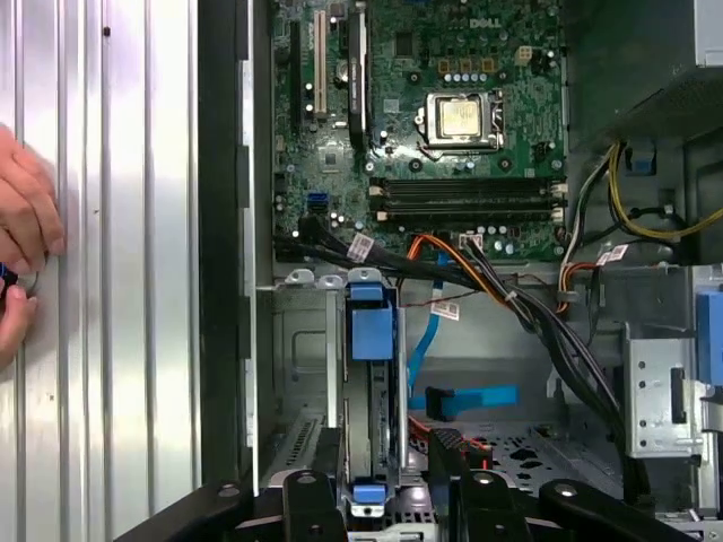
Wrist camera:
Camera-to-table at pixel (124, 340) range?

Its depth is about 40.0 cm.

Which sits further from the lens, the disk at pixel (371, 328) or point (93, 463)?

Point (93, 463) is further away.

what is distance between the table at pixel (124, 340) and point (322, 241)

21.4 cm

